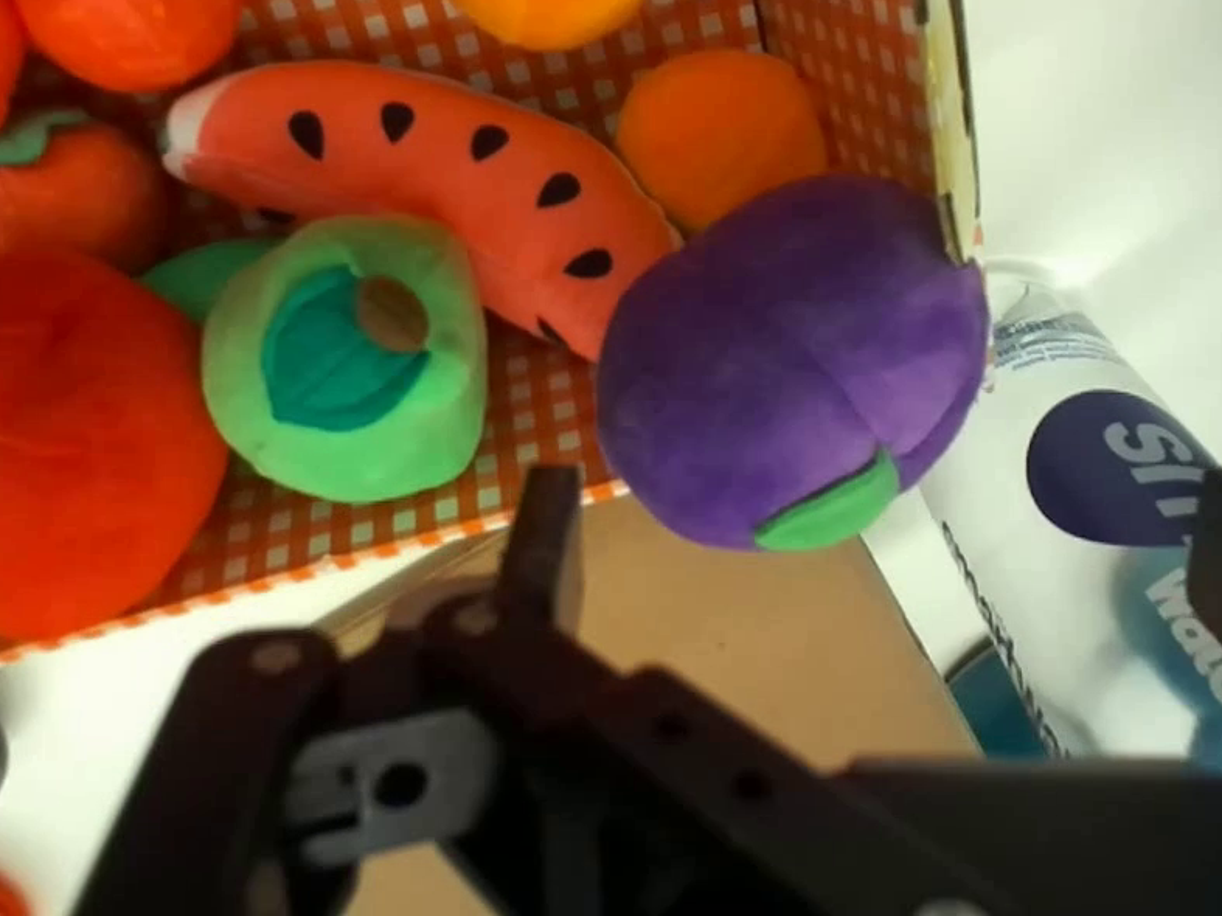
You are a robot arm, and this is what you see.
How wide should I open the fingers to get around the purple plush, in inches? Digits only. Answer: 3
